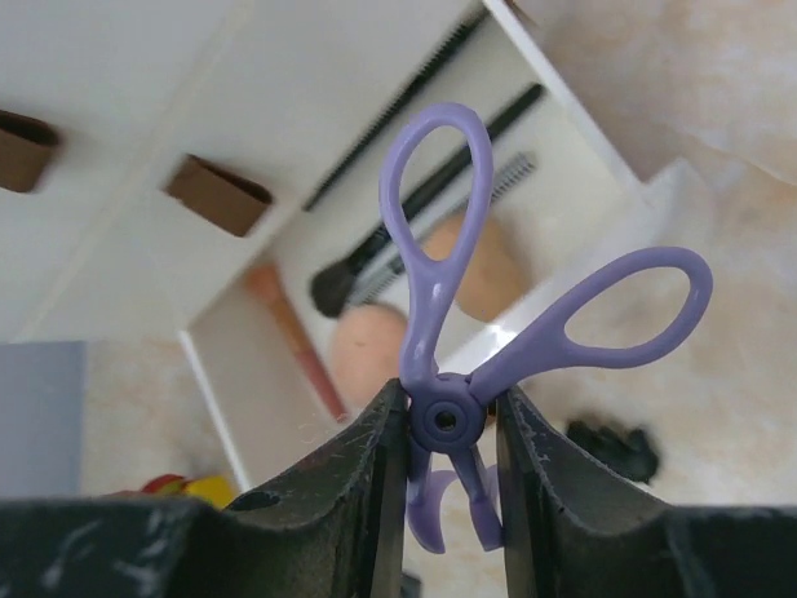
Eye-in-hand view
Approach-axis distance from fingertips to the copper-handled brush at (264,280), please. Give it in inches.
6.6
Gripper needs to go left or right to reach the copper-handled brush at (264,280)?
left
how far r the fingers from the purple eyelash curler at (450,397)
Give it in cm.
1.6
